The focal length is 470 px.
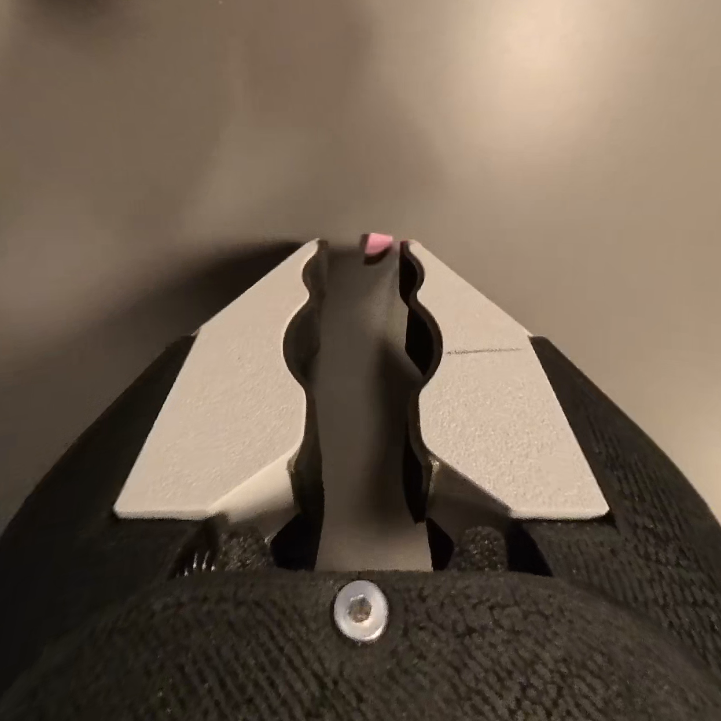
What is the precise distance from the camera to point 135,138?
174mm

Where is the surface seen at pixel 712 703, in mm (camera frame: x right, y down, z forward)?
(33, 31, 49)

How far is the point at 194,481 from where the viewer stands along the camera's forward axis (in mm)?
72

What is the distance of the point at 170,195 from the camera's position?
16.8 cm

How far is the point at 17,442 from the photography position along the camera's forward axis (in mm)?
163

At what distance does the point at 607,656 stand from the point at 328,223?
138mm

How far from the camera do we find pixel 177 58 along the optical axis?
177 mm

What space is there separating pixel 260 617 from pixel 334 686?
0.010 m

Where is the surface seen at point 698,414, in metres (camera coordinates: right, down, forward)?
(0.097, 0.014, 0.137)

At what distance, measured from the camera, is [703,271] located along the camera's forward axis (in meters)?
0.141

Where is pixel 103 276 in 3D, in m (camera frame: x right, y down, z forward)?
(-0.093, -0.032, 0.167)

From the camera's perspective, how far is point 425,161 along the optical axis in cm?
15.7

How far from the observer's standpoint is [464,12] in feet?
0.534

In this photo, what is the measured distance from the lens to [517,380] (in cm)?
8.6
